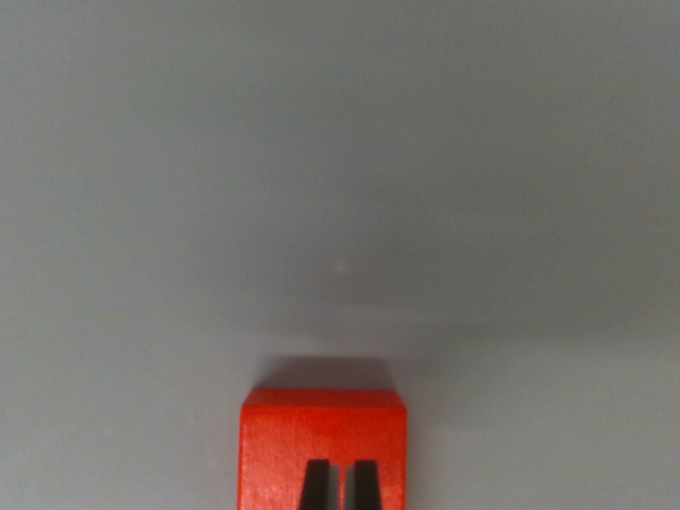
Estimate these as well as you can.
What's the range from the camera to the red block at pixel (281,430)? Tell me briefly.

The depth is 6.6 inches.

